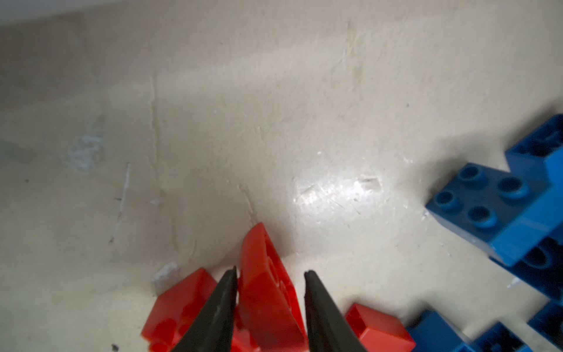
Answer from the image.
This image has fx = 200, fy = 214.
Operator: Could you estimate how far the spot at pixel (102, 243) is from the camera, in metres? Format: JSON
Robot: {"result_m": 0.097}
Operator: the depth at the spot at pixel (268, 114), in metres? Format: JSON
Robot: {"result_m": 0.088}
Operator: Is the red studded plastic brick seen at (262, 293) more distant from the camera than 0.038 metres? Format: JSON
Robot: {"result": true}
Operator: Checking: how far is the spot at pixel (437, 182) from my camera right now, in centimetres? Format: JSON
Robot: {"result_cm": 10.7}
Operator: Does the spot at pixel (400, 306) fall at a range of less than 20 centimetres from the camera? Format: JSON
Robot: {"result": true}
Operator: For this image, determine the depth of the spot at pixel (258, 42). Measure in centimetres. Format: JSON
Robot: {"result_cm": 8.0}
